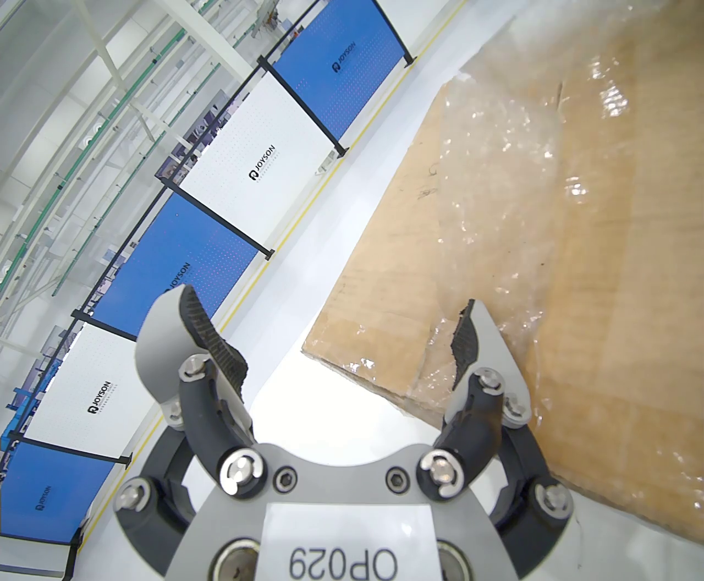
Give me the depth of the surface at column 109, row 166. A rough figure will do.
About 6.7 m
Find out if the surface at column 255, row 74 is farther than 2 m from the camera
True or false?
True
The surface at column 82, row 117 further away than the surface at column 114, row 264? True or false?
True
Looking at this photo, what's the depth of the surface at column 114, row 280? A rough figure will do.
About 2.3 m
